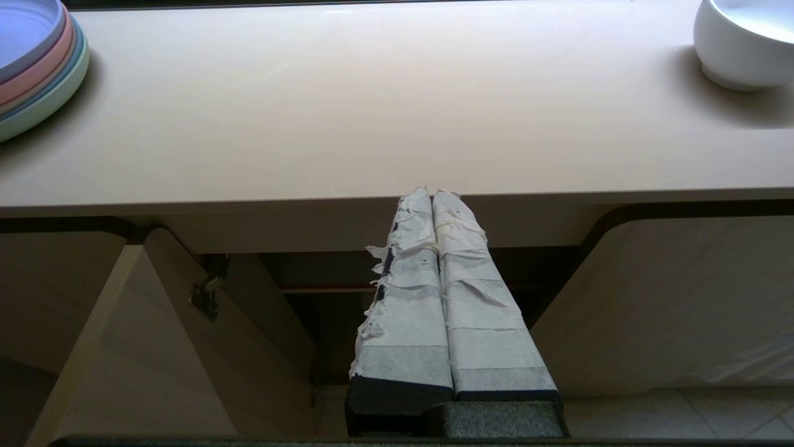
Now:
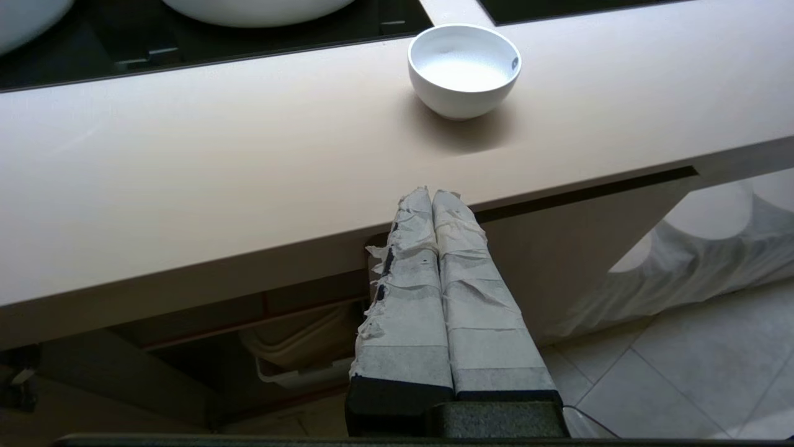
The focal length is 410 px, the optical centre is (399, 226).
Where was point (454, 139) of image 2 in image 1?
[738, 112]
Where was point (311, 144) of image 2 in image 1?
[561, 93]
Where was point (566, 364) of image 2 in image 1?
[692, 414]
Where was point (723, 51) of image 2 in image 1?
out of view
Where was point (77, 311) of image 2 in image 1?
[299, 225]
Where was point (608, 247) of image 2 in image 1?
out of view
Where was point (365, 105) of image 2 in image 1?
[620, 60]
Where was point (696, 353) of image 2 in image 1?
out of view
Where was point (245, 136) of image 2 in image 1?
[485, 74]
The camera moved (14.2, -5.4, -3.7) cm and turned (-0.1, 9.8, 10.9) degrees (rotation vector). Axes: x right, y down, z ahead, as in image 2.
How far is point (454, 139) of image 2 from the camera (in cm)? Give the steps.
Same point in image 1: (738, 112)
Lens distortion: small
With the camera's turn undone = (738, 112) rotated by (0.1, -9.8, -10.9) degrees = (611, 74)
Shift in x = 611 - 454 = 157 px
Pixels from centre = 611 - 399 = 212 px
Depth = (focal length * move right - pixels from centre * move ahead) / shift = (410 * 14.2 - 212 * (-3.7)) / 157 = (5822 - (-784.4)) / 157 = 6606.4 / 157 = 42.1 cm
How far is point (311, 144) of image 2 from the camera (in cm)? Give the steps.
Same point in image 1: (561, 93)
Lens distortion: small
With the camera's turn undone = (561, 93) rotated by (0.1, -9.8, -10.9) degrees = (459, 78)
Shift in x = 459 - 311 = 148 px
Pixels from centre = 459 - 399 = 60 px
Depth = (focal length * move right - pixels from centre * move ahead) / shift = (410 * 14.2 - 60 * (-3.7)) / 148 = (5822 - (-222)) / 148 = 6044 / 148 = 40.8 cm
